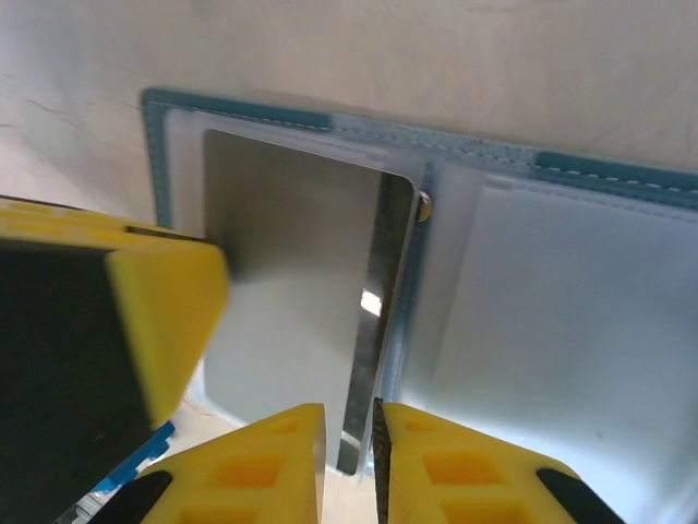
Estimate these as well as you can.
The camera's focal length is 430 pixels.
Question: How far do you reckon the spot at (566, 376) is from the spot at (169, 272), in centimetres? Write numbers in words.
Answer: eight centimetres

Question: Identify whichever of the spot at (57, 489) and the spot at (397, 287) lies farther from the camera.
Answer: the spot at (397, 287)

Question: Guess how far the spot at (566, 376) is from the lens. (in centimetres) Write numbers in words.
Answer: nine centimetres

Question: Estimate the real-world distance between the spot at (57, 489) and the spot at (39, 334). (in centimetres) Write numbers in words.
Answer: three centimetres

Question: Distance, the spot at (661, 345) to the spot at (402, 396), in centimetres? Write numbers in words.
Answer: six centimetres

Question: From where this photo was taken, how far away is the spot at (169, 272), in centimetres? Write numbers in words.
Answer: eight centimetres

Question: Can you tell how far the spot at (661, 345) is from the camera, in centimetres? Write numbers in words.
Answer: eight centimetres

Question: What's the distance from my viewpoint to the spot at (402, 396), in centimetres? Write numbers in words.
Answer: eleven centimetres

